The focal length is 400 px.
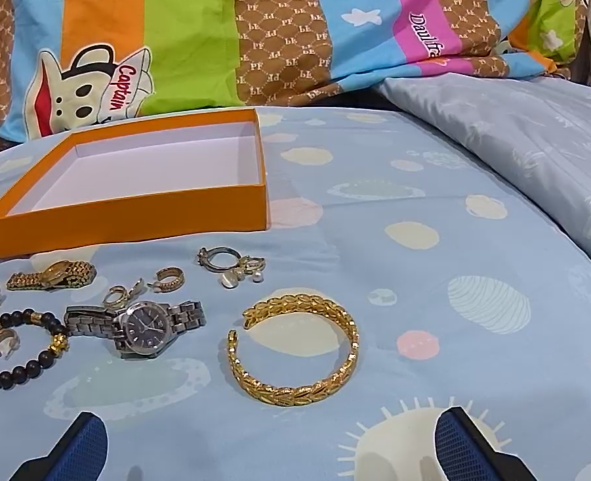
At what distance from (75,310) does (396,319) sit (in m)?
0.159

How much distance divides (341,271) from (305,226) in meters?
0.052

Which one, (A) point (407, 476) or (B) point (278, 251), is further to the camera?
(B) point (278, 251)

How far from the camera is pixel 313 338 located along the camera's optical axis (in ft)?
0.586

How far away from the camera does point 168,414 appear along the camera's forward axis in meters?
0.143

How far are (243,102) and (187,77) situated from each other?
0.320ft

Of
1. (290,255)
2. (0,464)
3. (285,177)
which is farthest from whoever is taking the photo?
(285,177)

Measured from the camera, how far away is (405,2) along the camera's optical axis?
611 millimetres

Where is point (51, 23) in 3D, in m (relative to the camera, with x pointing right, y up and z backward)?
(-0.368, 0.359, -0.489)

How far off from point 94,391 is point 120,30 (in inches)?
23.18

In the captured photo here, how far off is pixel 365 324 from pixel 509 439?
0.085 metres

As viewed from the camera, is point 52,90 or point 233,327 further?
point 52,90

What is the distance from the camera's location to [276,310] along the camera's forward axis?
19.3cm

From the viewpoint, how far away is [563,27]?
74.6 cm

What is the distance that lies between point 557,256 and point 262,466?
0.234m

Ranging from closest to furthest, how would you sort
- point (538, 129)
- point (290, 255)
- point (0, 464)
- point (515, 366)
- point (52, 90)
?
point (0, 464), point (515, 366), point (290, 255), point (538, 129), point (52, 90)

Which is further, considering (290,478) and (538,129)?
(538,129)

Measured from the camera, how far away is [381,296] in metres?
0.203

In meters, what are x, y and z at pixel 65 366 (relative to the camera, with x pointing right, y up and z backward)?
(-0.107, -0.055, -0.160)

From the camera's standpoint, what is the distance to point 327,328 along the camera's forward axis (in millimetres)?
184

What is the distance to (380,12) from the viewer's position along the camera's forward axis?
1.958ft

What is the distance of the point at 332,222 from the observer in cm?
26.6

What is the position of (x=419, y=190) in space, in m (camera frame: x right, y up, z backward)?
(0.097, 0.041, -0.310)
